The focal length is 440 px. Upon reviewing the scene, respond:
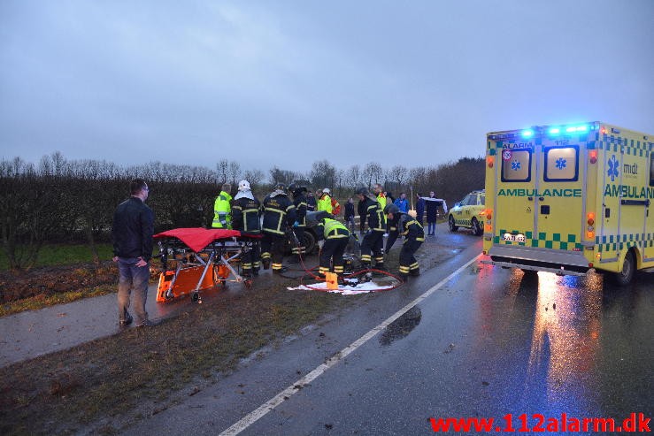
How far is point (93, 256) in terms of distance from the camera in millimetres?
11703

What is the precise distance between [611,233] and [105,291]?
8911 millimetres

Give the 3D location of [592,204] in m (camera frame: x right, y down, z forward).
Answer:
(4.35, -0.22, 7.18)

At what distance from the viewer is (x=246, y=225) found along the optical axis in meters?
9.13

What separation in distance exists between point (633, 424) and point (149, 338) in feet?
16.4

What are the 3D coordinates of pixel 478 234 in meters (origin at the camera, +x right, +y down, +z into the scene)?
(6.16, 0.68, 17.88)

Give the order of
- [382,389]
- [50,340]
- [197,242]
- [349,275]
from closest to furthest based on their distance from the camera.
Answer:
[382,389]
[50,340]
[197,242]
[349,275]

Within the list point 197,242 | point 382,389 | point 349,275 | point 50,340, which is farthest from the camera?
point 349,275

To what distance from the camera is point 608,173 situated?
24.0ft

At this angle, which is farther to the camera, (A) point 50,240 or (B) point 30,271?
(A) point 50,240

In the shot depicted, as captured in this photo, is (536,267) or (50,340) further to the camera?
(536,267)

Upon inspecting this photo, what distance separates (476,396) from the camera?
383cm

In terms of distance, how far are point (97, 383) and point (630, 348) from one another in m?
5.65

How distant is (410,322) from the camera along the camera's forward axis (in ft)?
19.9

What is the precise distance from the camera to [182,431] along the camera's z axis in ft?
10.9

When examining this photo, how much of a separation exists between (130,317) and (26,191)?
589cm

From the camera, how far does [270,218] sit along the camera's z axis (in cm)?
933

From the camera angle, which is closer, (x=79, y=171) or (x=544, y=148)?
(x=544, y=148)

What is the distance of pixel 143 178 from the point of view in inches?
549

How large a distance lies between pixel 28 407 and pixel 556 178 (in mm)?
7950

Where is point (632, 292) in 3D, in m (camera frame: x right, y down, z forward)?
(5.37, 1.31, 7.72)

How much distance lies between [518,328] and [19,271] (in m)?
9.56

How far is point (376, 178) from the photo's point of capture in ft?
172
